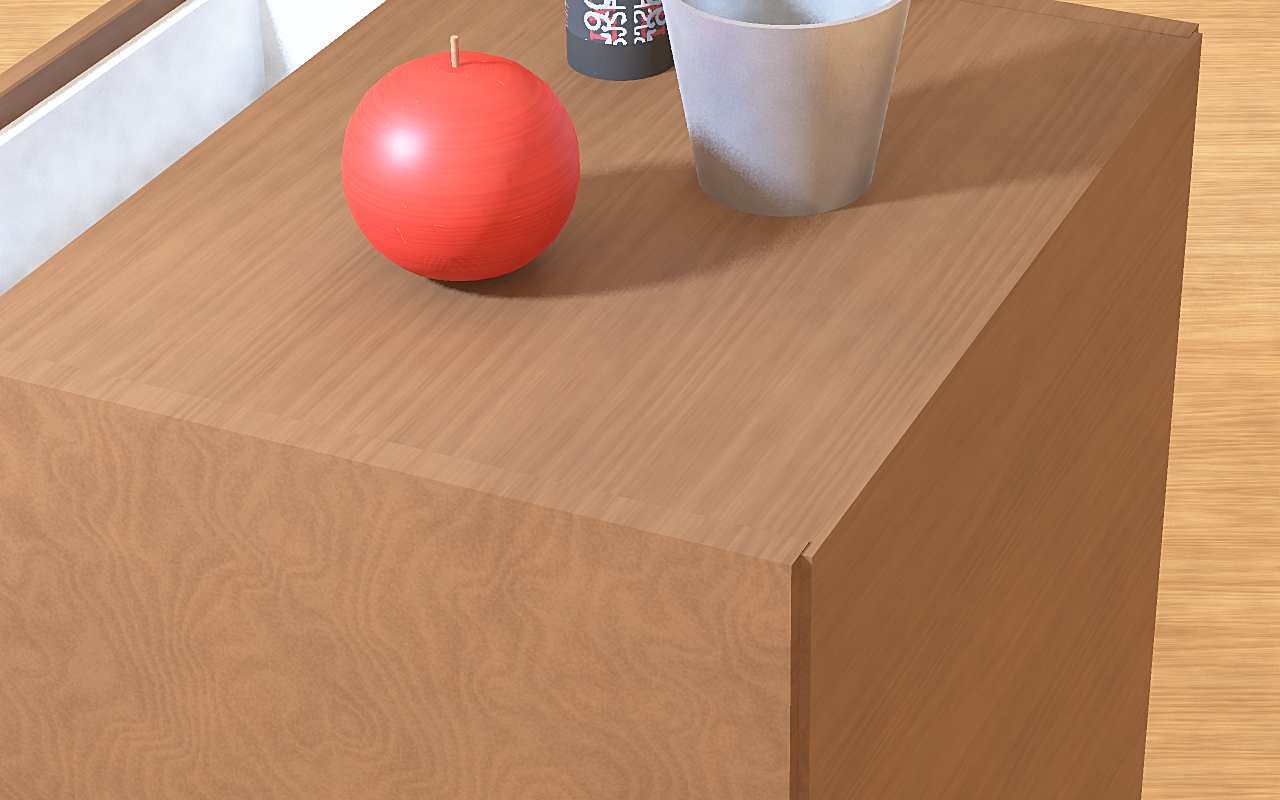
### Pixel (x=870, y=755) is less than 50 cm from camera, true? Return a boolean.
False

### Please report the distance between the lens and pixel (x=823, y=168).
~107.0 cm

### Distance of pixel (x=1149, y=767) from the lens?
~159.3 cm

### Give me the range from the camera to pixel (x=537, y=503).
~92.6 cm

